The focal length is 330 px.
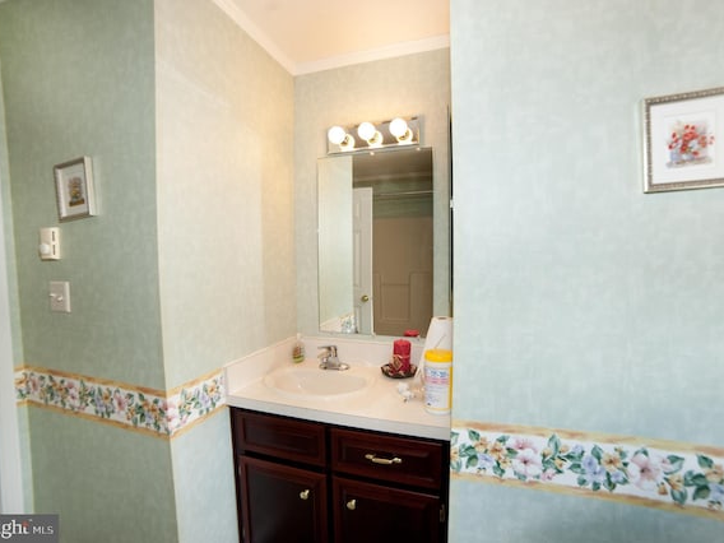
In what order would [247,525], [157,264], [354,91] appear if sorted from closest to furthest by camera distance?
[157,264] → [247,525] → [354,91]

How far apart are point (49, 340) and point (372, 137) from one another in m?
1.64

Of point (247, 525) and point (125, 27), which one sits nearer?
point (125, 27)

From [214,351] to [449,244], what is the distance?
3.63ft

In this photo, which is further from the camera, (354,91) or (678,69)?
(354,91)

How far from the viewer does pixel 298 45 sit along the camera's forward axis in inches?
63.8

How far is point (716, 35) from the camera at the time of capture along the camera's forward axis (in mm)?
679

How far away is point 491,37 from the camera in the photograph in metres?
0.83

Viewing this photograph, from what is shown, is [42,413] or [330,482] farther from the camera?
[42,413]

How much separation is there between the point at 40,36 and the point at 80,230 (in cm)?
75

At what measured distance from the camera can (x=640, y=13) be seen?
0.72 m

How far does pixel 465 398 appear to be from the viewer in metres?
0.91

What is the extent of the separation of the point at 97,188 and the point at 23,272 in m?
0.58

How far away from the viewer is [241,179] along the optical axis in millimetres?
1459

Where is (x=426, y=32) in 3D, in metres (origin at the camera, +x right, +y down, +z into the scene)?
(0.30, -1.09, 1.49)

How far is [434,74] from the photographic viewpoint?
5.06 ft

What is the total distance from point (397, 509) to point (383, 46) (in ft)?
6.44

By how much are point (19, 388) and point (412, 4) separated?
2298 millimetres

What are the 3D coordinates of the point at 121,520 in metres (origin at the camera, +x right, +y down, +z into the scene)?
(-0.90, 0.94, 1.30)

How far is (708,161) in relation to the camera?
2.27ft

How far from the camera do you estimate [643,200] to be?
0.74 metres

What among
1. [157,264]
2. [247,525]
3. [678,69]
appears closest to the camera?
[678,69]

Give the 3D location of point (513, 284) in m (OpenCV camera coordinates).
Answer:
(0.40, 0.03, 0.84)
